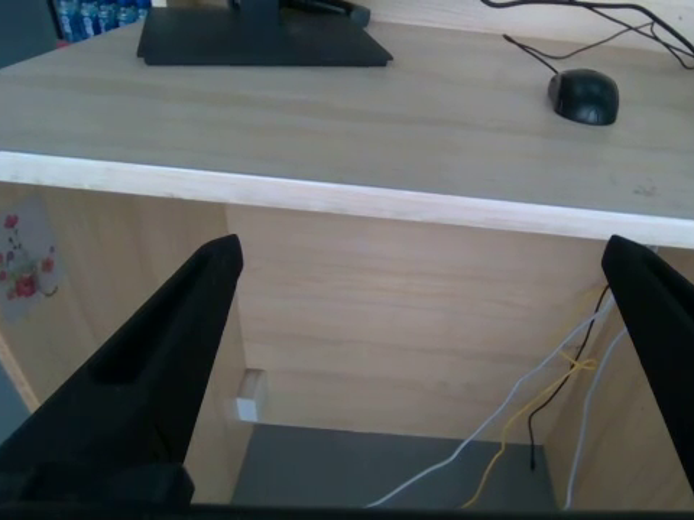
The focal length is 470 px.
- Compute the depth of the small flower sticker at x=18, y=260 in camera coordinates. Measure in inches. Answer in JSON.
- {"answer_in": 16.2}
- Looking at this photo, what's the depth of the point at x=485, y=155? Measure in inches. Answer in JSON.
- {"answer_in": 11.3}
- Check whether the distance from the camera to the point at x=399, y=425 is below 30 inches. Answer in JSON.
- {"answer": false}
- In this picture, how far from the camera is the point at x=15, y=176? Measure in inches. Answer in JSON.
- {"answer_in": 10.3}
